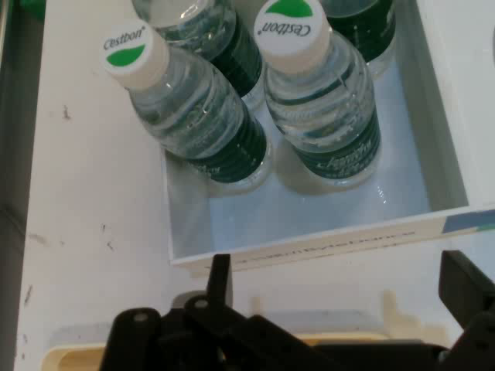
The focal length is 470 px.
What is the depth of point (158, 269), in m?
0.41
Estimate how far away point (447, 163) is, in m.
0.31
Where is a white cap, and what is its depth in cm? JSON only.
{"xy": [292, 30], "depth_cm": 20.1}
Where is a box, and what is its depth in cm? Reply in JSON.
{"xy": [420, 197], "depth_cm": 35.2}
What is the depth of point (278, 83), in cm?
22.9
